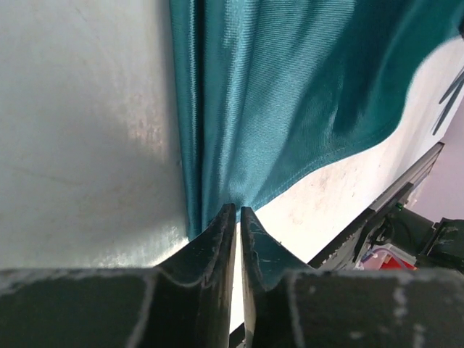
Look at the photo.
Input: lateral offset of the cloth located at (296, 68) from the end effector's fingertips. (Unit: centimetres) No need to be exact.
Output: 3 cm to the right.
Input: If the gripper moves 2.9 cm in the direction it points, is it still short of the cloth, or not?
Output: Yes.
